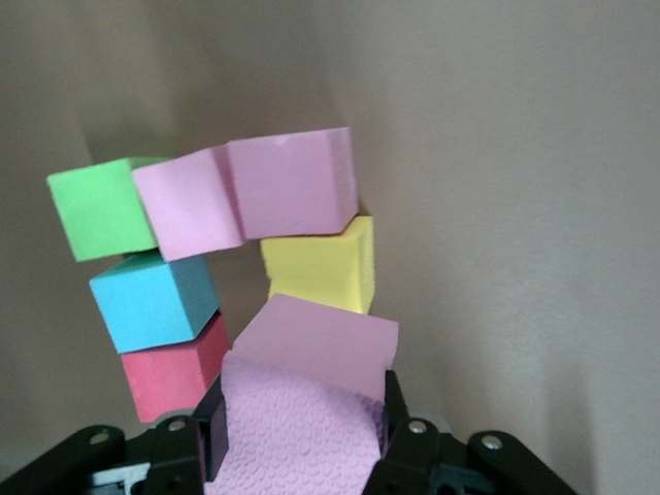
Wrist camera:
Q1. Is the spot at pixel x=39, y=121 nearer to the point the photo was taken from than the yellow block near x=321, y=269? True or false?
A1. false

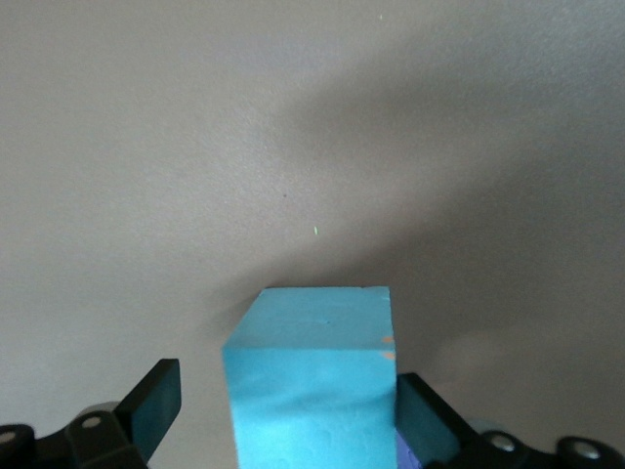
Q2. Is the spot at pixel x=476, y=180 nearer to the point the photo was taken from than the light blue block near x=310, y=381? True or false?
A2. false

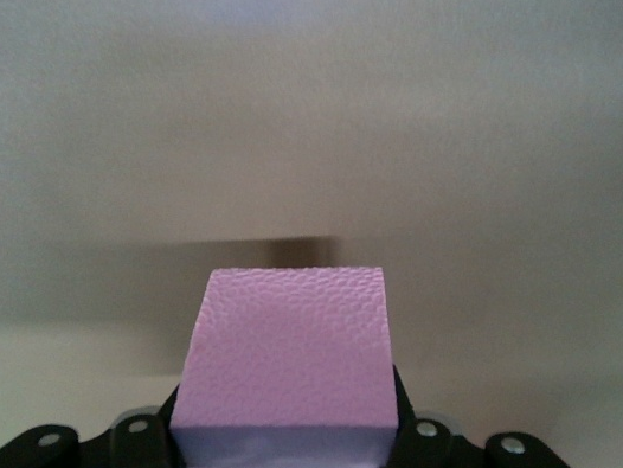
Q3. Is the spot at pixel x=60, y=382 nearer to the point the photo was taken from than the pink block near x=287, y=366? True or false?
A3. false

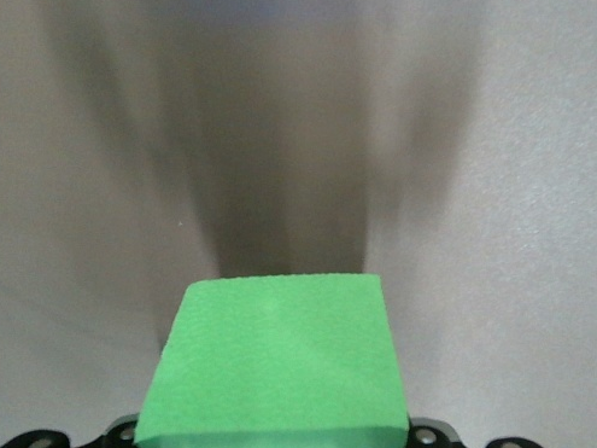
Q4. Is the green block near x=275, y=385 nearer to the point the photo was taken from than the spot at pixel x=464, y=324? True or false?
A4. true

